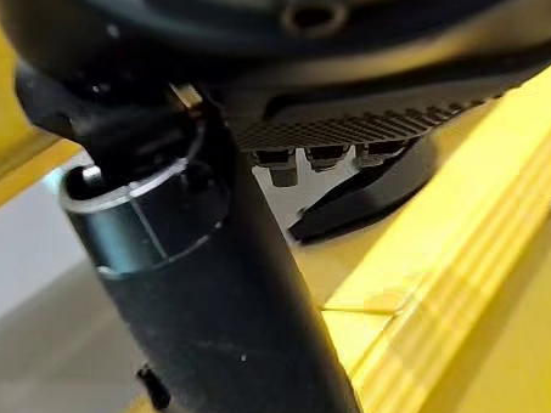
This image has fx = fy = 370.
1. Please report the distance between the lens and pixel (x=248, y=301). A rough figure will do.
0.06 meters
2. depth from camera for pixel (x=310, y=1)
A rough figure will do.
0.05 meters
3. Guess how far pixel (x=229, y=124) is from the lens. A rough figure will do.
0.06 meters
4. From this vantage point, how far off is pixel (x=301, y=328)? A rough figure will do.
0.07 meters
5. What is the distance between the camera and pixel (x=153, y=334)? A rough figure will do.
0.06 meters
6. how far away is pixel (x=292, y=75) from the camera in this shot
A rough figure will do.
0.05 meters
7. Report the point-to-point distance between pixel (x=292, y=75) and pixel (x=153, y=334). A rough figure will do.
0.05 meters
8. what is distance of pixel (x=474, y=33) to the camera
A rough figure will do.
0.05 meters
